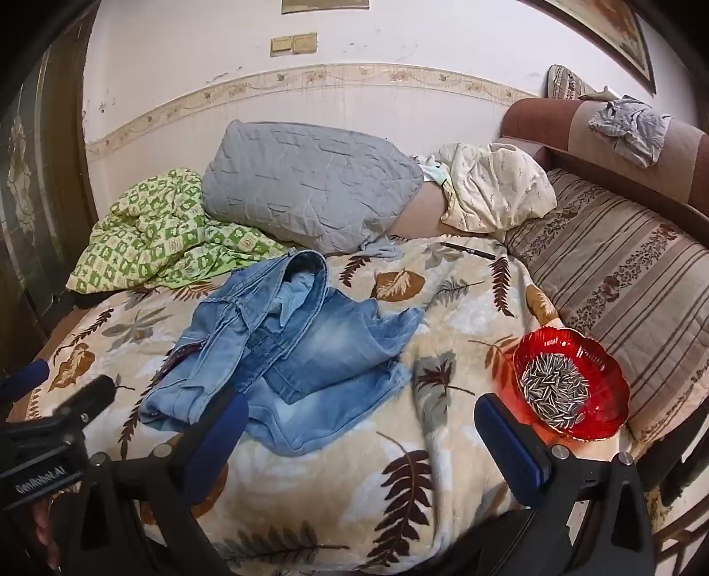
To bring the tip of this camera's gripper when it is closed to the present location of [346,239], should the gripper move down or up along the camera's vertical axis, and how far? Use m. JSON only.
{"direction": "up", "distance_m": 0.202}

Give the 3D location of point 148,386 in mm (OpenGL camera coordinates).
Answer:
(-326, -115, -318)

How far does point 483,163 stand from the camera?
662mm

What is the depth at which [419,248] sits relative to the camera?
0.688m

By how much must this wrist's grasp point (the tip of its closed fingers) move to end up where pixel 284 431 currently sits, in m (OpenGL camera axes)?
(-0.082, -0.095, -0.142)

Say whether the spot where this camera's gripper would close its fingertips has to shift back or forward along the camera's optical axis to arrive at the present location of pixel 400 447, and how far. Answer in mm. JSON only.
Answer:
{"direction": "forward", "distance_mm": 143}

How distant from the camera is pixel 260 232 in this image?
2.117 feet

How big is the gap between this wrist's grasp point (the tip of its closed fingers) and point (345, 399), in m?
0.197

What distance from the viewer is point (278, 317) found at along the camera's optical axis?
0.422 metres

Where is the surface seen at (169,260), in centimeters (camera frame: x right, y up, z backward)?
(-46.9, 12.8, -54.7)

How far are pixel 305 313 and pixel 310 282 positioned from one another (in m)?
0.071

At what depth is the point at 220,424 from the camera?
3.41 inches

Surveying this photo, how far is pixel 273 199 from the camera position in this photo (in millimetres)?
599

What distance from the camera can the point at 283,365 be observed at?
1.143 ft

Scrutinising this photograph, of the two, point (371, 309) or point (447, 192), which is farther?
point (447, 192)

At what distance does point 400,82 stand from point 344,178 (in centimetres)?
56.3

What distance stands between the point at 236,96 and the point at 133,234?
2.071 feet

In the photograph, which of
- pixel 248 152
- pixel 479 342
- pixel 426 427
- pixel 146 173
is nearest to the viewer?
pixel 426 427

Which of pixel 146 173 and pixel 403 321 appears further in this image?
pixel 146 173

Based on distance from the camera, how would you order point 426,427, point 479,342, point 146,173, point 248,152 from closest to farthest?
point 426,427, point 479,342, point 248,152, point 146,173

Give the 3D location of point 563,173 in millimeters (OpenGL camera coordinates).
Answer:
(608, 410, -557)

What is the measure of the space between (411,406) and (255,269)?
0.331 meters

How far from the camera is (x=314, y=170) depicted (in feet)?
2.003

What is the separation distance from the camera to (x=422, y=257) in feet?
2.070

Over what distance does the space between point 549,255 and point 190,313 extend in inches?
31.52

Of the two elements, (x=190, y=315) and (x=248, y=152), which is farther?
(x=248, y=152)

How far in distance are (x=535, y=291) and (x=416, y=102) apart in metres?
0.811
